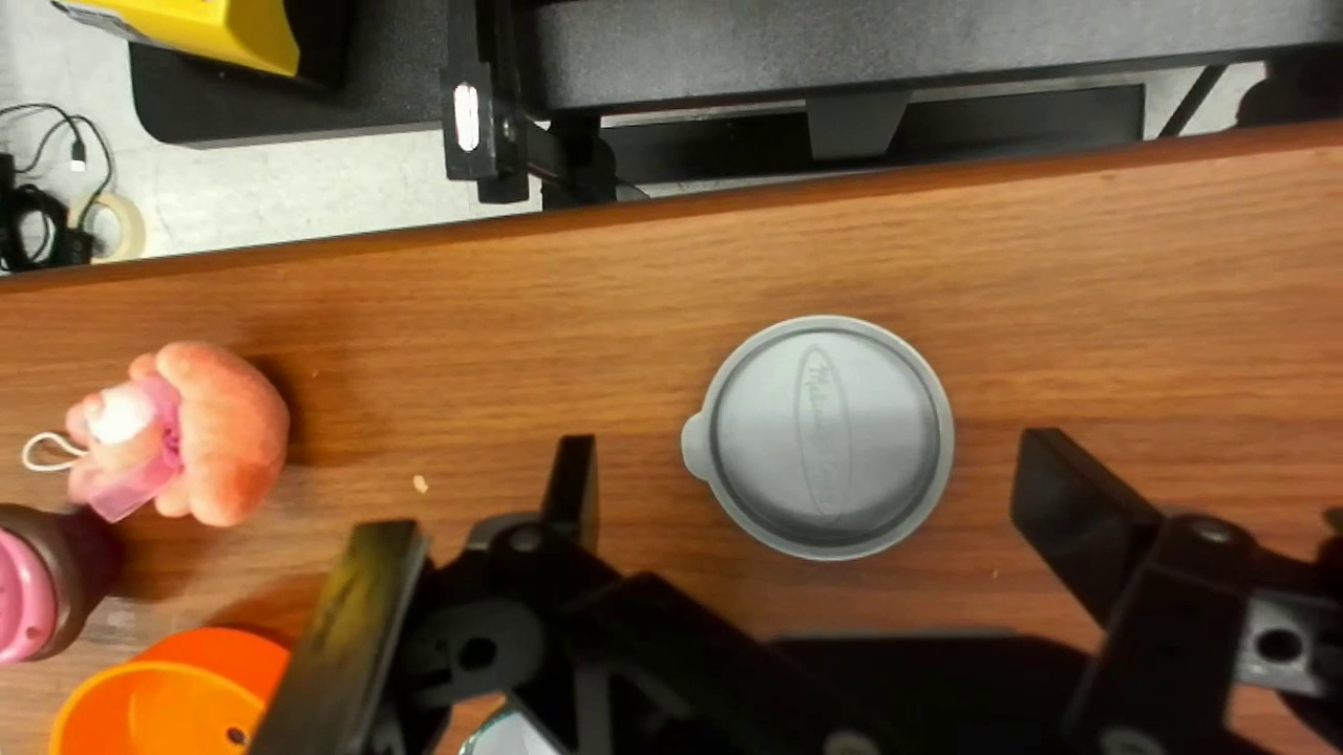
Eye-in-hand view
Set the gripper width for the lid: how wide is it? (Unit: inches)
about 2.6 inches
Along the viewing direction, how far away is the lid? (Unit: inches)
about 8.0 inches
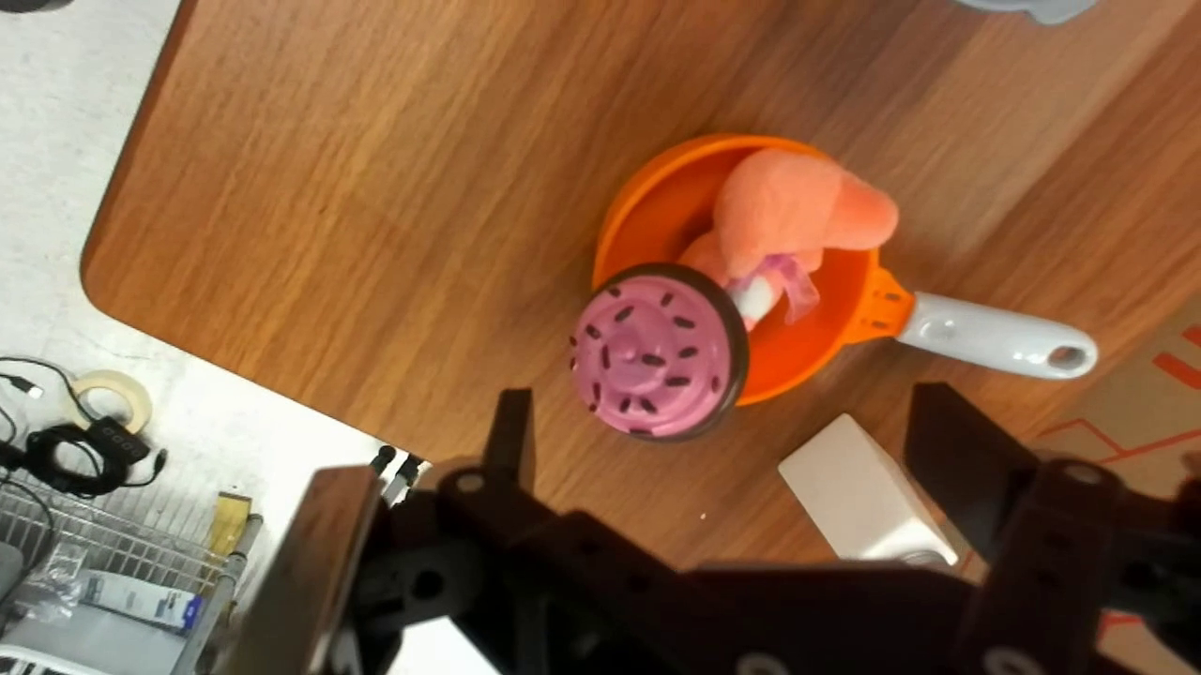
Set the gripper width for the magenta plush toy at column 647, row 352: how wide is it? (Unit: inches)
about 1.8 inches
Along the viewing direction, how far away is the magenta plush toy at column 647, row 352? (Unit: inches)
about 6.9 inches
